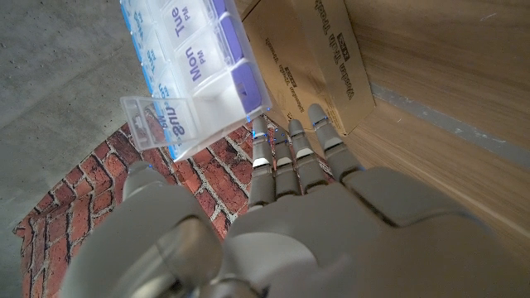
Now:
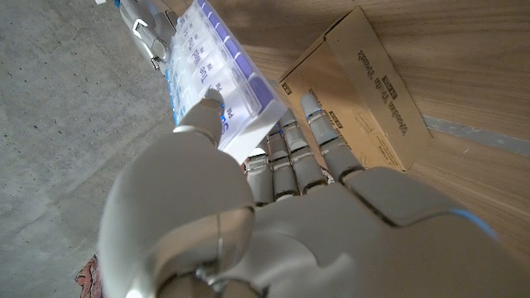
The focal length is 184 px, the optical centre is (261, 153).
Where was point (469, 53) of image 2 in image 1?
[415, 18]
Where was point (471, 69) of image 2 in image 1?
[415, 36]
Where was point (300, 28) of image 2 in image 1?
out of view
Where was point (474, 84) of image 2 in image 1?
[415, 53]
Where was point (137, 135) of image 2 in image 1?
[75, 74]
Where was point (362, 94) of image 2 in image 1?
[314, 50]
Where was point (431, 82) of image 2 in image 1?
[381, 46]
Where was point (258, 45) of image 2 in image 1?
out of view
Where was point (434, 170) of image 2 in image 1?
[373, 137]
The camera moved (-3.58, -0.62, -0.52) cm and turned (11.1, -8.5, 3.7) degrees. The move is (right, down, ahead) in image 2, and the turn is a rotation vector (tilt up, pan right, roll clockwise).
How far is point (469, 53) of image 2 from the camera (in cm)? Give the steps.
Same point in image 1: (415, 18)
Lens distortion: small, but non-square pixels can throw off triangulation
Depth ~ 18.5 cm
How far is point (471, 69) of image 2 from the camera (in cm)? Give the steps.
Same point in image 1: (415, 36)
Lens distortion: small, but non-square pixels can throw off triangulation
Depth ~ 19.0 cm
